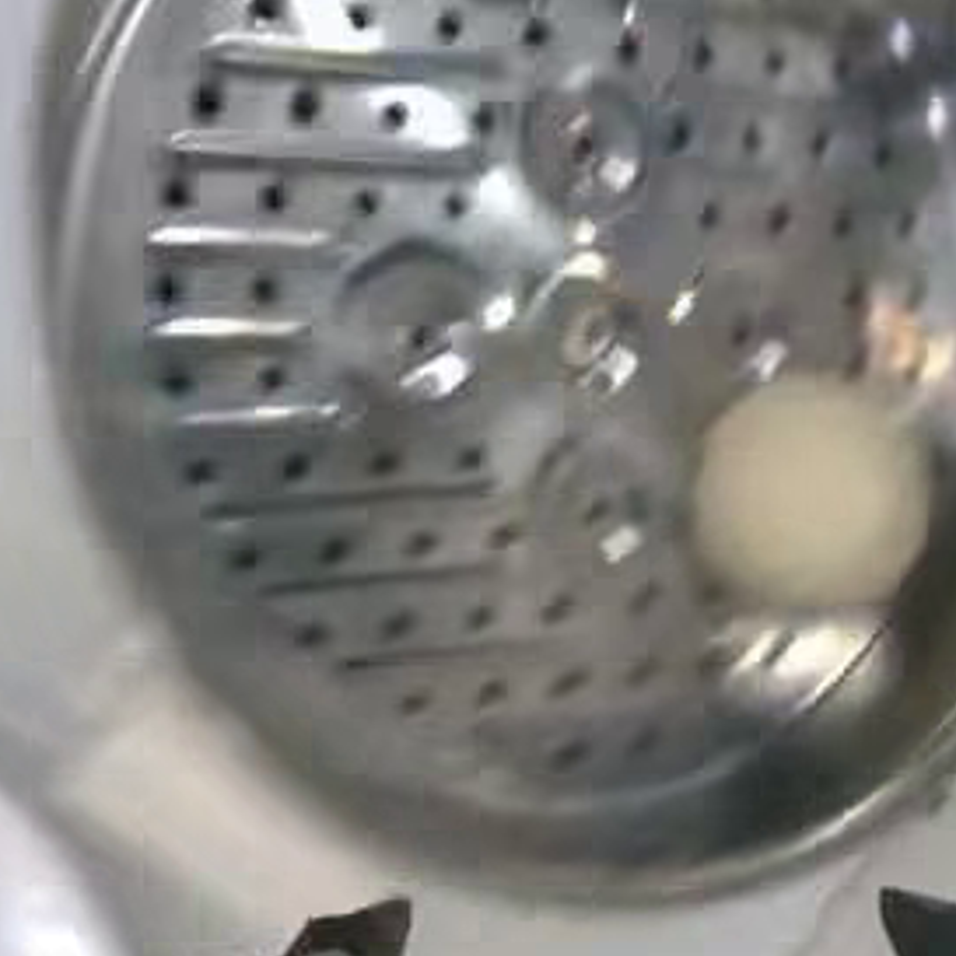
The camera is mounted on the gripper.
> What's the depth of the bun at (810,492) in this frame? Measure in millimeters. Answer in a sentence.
Seen from the camera, the bun at (810,492) lies at a depth of 337 millimeters.
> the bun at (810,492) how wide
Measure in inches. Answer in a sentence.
The bun at (810,492) measures 2.7 inches across.
